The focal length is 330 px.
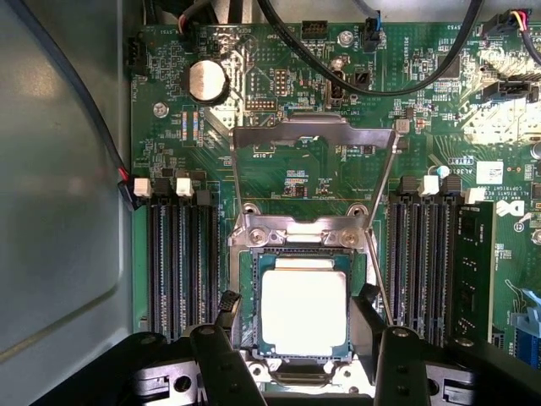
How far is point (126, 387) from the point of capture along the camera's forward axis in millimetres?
79

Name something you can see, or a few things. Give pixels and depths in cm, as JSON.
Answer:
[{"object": "socket", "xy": [257, 292], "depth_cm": 17.1}, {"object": "green board", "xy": [296, 181], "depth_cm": 17.1}]

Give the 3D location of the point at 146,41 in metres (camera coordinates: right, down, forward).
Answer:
(-0.064, -0.086, 0.171)

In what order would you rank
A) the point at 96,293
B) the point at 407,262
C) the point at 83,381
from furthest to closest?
the point at 407,262 > the point at 96,293 > the point at 83,381

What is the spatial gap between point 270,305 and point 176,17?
0.161 metres

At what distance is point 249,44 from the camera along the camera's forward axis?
16.9 cm

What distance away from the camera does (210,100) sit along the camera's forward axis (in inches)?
6.57

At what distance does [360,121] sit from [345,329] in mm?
105

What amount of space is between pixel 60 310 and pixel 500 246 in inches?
8.00

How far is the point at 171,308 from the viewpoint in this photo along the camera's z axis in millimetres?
175

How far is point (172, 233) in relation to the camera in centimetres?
17.2

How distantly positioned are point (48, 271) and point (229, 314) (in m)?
0.067

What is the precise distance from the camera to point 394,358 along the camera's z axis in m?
0.088

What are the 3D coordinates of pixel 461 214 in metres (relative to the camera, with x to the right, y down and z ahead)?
(0.093, 0.004, 0.160)

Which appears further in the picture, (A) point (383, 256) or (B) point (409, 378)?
(A) point (383, 256)

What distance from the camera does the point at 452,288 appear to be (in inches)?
6.53

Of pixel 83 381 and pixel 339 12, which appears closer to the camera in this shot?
pixel 83 381

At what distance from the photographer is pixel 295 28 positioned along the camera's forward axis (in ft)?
0.549
